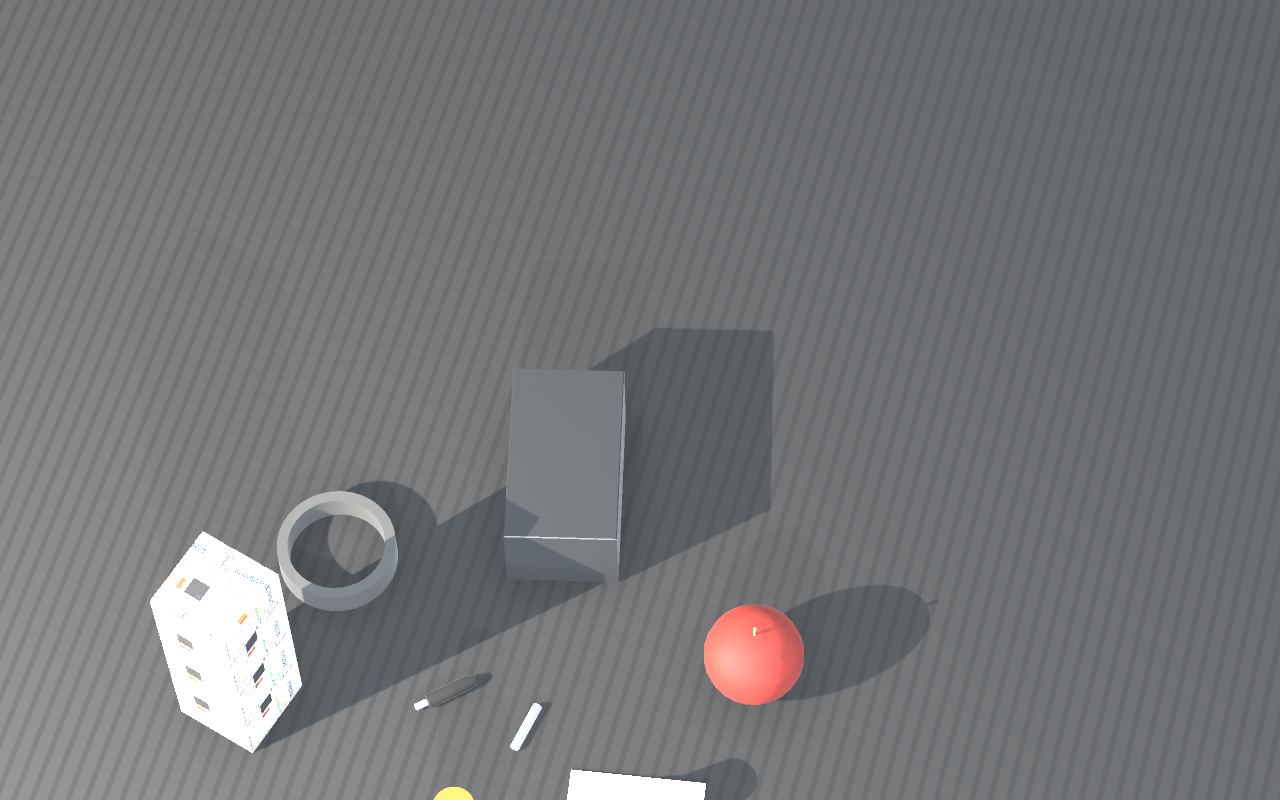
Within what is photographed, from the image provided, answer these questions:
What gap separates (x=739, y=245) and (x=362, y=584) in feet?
1.43

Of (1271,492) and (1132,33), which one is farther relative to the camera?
(1132,33)

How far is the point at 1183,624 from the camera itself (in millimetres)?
2903

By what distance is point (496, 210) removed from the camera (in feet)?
10.14

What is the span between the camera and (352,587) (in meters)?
2.90

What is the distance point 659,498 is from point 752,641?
186 mm

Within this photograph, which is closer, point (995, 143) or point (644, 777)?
point (644, 777)

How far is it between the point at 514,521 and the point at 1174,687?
1.708ft

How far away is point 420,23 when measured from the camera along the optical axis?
318.3 cm

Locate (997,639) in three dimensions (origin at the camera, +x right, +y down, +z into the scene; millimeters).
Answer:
(276, 185, 2899)

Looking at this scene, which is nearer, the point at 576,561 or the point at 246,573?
the point at 246,573

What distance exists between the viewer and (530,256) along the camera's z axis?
3070 millimetres

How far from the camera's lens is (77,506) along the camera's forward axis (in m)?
2.96

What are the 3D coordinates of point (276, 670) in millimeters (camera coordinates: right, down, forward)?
(-272, 203, 2815)

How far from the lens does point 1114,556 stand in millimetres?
2932

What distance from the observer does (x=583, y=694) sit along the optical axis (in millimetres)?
2880

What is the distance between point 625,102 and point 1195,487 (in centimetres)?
57.9
